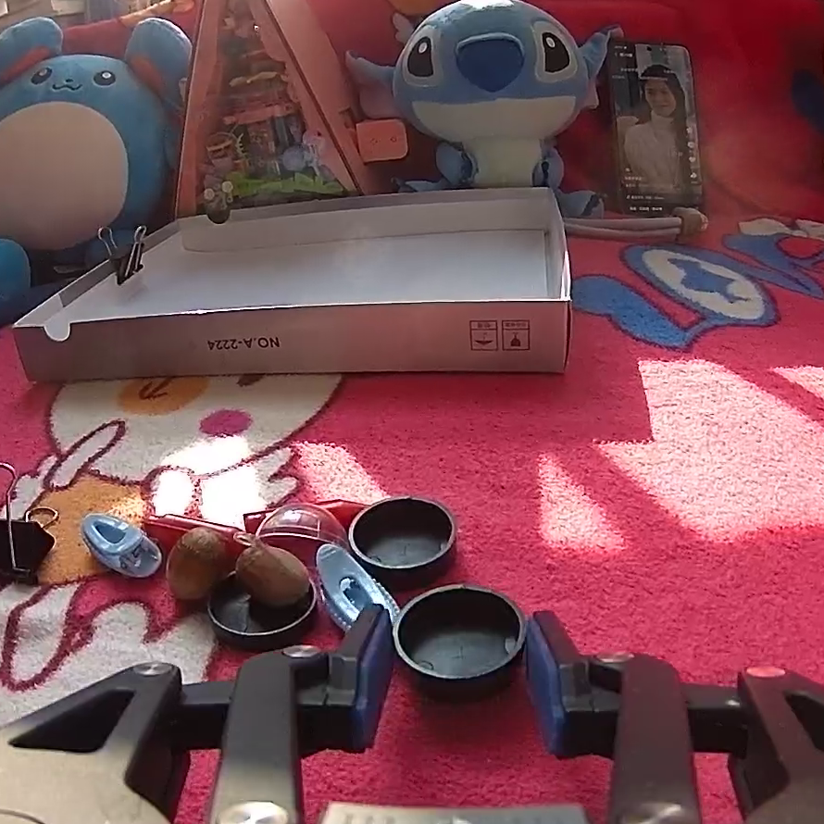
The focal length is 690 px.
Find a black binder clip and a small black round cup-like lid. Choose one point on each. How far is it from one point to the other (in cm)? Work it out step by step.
Black binder clip: pixel (15, 545), depth ≈ 21.2 cm
Small black round cup-like lid: pixel (457, 637), depth ≈ 16.0 cm
Offset across the image ≈ 16.1 cm
Depth offset = 21.2 − 16.0 = 5.2 cm
Total distance = √(offset across the image² + depth offset²) = √(16.1² + 5.2²) = 16.9 cm
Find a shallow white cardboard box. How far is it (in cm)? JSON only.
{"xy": [411, 282], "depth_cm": 41.5}
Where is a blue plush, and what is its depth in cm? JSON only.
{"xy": [67, 153], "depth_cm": 45.0}
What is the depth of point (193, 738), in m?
0.09
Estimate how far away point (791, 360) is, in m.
0.31
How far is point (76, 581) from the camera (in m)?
0.21
